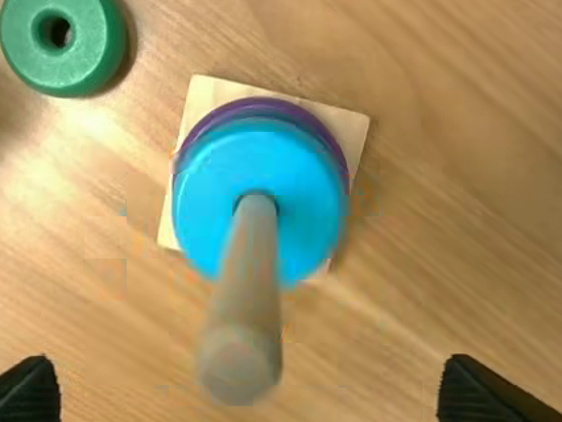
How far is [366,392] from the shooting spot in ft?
0.934

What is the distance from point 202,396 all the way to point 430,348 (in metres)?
0.126

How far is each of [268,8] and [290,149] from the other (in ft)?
0.322

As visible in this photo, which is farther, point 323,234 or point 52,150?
point 52,150

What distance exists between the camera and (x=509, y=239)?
0.882 feet

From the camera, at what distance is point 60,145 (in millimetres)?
252

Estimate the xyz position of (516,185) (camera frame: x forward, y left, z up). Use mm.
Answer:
(263, -117, 13)

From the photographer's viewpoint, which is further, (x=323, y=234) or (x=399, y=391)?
(x=399, y=391)

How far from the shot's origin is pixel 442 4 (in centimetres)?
24.3

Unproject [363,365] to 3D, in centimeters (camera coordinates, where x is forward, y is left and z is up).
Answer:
(28.1, -4.4, -8.3)

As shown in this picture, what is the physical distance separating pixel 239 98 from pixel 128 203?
0.266ft

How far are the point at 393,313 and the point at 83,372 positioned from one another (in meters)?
0.172

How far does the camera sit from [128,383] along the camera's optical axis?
0.918 feet

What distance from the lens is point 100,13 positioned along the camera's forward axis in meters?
0.221

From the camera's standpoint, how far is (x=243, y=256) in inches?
5.16

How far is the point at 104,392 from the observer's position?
0.281 metres
